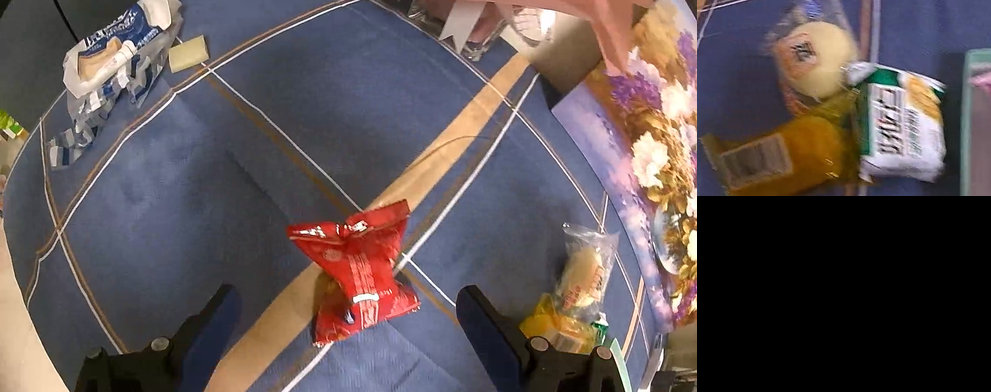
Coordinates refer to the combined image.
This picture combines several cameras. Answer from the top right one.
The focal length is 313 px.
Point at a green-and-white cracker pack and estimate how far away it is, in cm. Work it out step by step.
Pixel: (902, 131)
Edge pixels: (896, 68), (898, 176)
Span in the image = √((898 - 896)² + (176 - 68)²) = 108 px
Actual span ≈ 6.3 cm
Distance = focal length × actual span / span in the image = 313 × 6.3 / 108 = 18.3 cm
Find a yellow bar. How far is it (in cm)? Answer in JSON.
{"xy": [785, 162], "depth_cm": 17.3}
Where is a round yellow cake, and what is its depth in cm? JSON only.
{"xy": [818, 60], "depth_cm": 19.9}
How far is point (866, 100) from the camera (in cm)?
17.4
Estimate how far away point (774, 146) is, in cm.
17.5
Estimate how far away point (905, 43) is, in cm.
23.4
